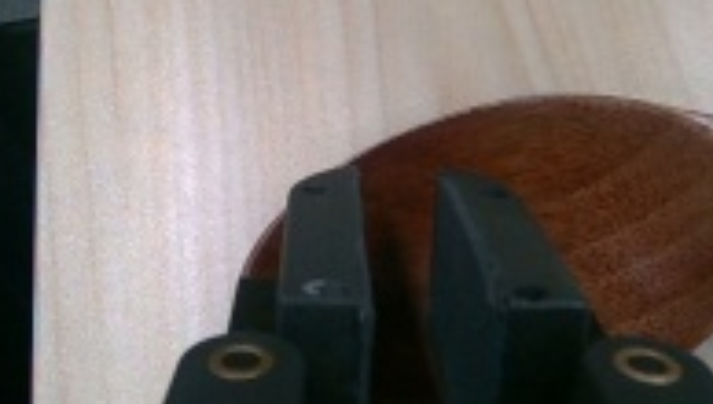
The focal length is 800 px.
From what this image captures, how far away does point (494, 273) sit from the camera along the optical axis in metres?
0.07

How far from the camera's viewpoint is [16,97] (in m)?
0.24

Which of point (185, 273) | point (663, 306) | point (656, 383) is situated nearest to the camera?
point (656, 383)

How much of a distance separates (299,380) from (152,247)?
0.07 m

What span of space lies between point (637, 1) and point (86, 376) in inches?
4.24

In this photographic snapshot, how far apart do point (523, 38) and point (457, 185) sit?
5.3 cm

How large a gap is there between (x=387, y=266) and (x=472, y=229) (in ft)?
0.07

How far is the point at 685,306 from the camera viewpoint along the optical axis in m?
0.09

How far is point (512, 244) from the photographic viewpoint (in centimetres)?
7.9

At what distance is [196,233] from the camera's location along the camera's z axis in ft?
0.41

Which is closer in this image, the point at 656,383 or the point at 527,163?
the point at 656,383

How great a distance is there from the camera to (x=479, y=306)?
0.247 ft

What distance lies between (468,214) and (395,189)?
19 mm

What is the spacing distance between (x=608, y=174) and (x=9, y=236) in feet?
0.57

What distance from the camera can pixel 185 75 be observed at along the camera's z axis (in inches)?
5.36

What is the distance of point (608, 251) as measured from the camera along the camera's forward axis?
0.305ft

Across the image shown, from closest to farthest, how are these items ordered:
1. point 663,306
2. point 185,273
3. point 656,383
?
1. point 656,383
2. point 663,306
3. point 185,273

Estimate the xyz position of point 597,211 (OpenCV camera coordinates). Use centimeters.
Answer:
(2.8, 0.1, 9.5)

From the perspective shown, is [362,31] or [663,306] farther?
[362,31]

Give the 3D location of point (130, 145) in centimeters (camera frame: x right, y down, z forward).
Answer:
(-3.8, -1.0, 13.2)

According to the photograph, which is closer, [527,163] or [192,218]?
[527,163]

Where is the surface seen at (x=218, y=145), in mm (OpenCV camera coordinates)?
(-23, -9, 131)

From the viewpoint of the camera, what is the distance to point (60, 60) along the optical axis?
0.457 ft
